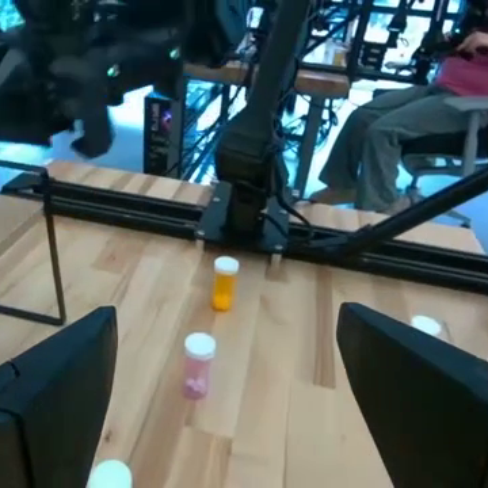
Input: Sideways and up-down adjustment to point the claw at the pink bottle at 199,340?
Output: Slide 0 mm left and 153 mm down.
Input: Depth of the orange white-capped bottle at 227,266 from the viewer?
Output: The camera is 488 mm from the orange white-capped bottle at 227,266.
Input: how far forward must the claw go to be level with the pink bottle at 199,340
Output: That'd be 239 mm.
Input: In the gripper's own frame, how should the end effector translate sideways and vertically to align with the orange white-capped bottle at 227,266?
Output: In the gripper's own frame, pointing the fingers straight at the orange white-capped bottle at 227,266 calls for a shift of 32 mm right and 130 mm down.
